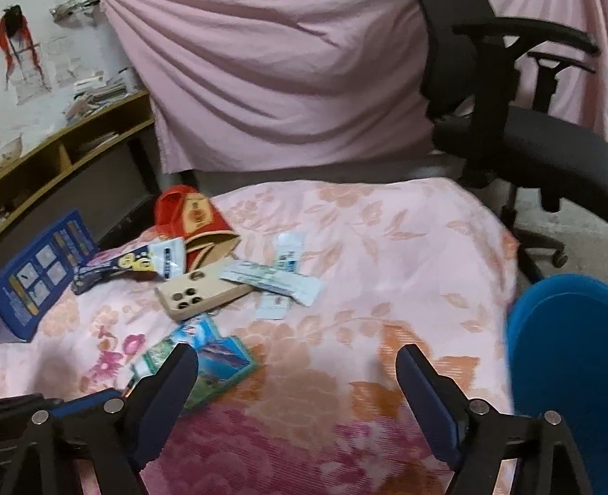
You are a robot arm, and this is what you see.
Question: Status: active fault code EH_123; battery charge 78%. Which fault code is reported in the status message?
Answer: EH_123

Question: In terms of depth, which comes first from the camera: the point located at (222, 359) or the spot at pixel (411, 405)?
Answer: the spot at pixel (411, 405)

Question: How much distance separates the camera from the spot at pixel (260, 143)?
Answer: approx. 100.9 centimeters

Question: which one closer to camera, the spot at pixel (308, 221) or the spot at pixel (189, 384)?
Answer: the spot at pixel (189, 384)

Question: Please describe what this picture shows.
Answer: The picture shows a robot gripper in front of a surface covered with a pink floral cloth, on which several small packets and other items lie, with a black office chair, a blue bin-like container and a hanging pink cloth around it.

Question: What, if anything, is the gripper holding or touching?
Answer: Nothing; the gripper appears empty.

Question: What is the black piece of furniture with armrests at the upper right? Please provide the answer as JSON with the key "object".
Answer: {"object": "office chair"}

